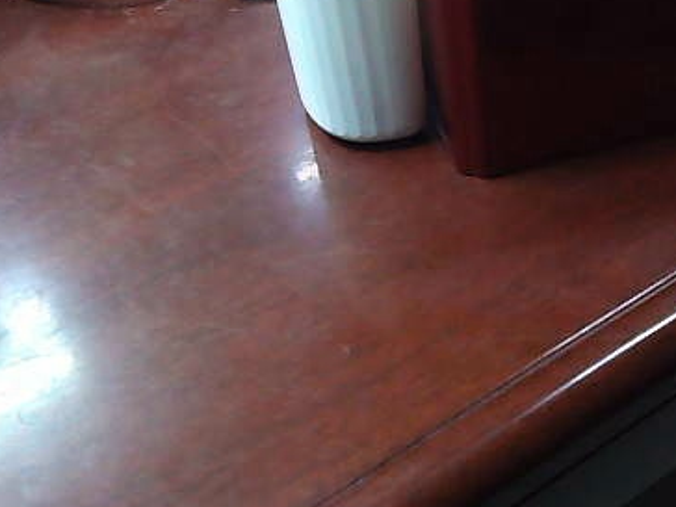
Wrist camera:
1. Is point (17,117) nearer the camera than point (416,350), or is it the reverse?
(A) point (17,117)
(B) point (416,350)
B
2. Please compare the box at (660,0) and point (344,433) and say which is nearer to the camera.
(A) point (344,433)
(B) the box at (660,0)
A
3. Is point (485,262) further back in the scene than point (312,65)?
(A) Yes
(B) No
B
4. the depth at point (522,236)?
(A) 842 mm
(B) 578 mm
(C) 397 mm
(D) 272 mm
D
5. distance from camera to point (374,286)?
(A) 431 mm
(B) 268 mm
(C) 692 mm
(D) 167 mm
B
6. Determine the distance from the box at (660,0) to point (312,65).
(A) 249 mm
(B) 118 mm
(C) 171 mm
B
